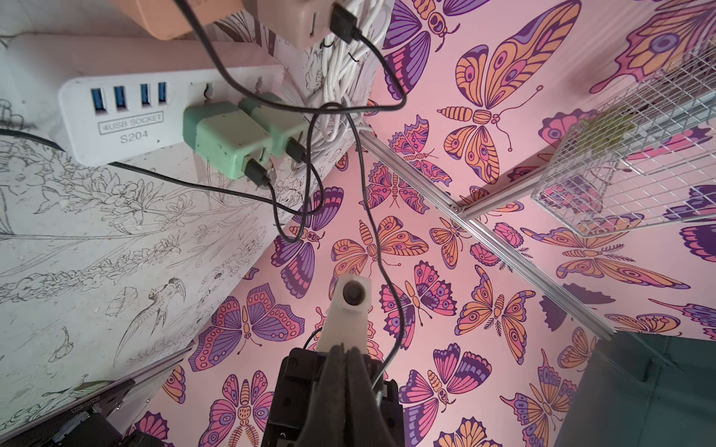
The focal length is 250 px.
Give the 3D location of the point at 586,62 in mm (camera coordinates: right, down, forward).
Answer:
(335, -204, 349)

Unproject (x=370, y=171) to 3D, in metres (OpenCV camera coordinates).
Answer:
(0.077, -0.144, 0.812)

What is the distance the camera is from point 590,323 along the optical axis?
757 millimetres

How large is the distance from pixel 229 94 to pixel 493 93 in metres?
0.47

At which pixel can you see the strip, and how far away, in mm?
(117, 120), 134 mm

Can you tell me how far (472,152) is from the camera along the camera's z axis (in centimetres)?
60.0

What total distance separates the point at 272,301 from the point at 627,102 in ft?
2.50

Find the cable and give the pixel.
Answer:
(401,315)

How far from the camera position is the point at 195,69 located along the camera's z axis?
0.508 feet

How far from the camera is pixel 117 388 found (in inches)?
16.06

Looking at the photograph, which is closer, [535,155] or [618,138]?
[618,138]

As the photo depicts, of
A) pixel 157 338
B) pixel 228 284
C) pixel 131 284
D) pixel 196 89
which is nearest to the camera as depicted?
pixel 196 89

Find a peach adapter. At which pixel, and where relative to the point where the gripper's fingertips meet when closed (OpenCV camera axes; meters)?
(297,20), offset (-0.027, -0.153, 0.042)

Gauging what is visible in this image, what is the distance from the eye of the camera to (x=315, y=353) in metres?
0.21

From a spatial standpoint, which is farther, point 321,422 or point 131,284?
point 131,284

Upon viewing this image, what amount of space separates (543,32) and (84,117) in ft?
1.67

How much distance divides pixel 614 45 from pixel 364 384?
1.601ft

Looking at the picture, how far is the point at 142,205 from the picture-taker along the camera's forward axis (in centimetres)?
22.7

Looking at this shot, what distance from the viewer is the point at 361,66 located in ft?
1.52

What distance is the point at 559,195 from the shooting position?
20.95 inches
